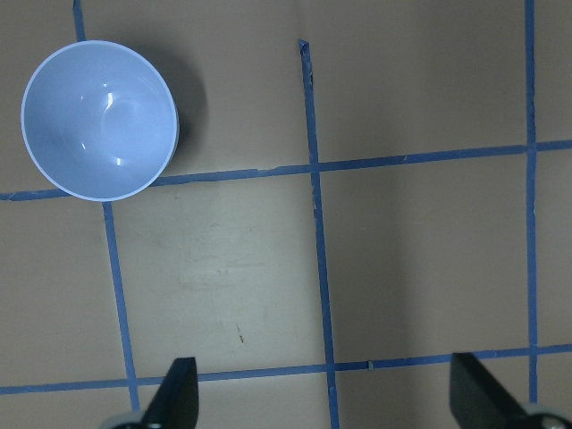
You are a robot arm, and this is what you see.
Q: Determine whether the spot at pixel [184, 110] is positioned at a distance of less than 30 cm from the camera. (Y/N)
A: N
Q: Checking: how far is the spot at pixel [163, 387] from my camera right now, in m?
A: about 0.123 m
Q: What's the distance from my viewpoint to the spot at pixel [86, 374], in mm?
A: about 505 mm
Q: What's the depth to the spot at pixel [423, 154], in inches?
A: about 18.3 in
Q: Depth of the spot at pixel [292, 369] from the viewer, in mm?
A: about 500 mm
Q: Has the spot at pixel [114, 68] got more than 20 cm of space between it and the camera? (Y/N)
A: Y
